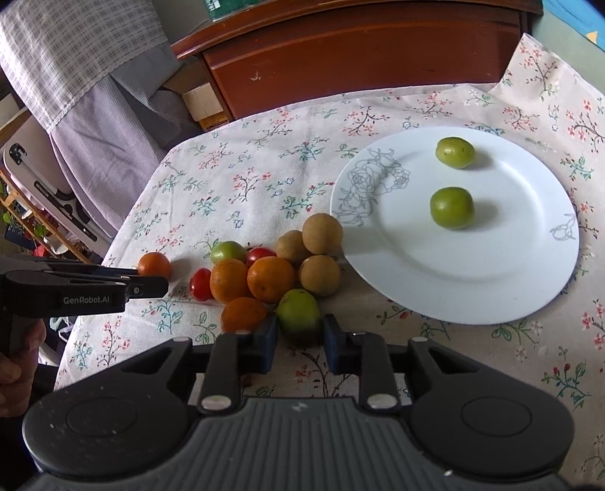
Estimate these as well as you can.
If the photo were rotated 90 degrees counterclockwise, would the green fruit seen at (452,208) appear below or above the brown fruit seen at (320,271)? above
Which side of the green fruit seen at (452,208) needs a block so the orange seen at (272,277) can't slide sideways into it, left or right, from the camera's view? left
